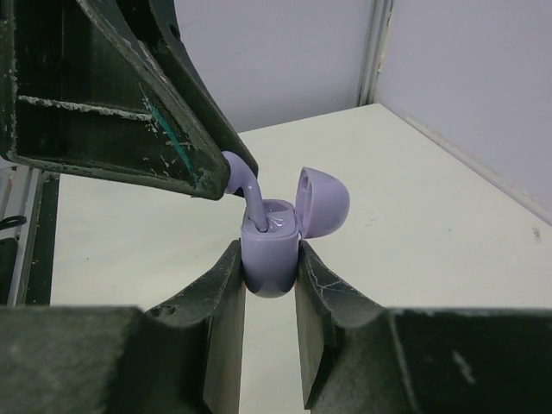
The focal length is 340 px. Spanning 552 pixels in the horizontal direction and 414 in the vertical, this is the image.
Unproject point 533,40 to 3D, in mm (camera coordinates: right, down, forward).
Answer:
(359, -234, 465)

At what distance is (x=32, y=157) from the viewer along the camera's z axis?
0.401 feet

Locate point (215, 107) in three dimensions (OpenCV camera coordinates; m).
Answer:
(-0.024, -0.040, 0.135)

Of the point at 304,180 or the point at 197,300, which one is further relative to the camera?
the point at 304,180

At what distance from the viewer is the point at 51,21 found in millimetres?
117

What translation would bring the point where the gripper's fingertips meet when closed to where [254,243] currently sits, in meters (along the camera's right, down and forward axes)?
(-0.005, -0.005, -0.038)

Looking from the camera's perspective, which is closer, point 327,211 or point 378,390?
point 378,390

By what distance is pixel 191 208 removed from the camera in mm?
542

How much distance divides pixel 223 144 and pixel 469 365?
0.115m

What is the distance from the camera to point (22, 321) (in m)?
0.034

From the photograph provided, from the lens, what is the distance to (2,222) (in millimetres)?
508

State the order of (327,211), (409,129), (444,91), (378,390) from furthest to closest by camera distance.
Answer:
(409,129) → (444,91) → (327,211) → (378,390)

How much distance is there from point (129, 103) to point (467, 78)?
625 mm

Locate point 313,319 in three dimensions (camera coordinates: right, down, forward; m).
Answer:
(0.009, 0.026, 0.080)

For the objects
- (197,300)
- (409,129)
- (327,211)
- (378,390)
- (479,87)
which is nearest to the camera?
(378,390)

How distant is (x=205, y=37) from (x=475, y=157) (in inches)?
21.22

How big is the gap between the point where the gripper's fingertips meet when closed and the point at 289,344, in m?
0.267

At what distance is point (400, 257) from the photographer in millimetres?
466

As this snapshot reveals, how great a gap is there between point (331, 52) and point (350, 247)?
0.470 metres

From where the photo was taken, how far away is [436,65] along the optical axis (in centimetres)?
62.5

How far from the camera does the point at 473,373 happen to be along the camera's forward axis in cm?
3.1

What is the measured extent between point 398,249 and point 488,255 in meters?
0.123

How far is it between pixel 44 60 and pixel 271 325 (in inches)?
13.54

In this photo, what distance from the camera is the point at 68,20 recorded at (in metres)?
0.118

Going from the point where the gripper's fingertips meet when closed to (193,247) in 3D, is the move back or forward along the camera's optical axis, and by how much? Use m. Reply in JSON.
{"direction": "forward", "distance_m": 0.333}

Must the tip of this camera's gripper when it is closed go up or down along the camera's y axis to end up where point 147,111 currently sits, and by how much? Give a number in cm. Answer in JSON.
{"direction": "up", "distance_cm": 5.0}

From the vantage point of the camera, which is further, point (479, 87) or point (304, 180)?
point (479, 87)
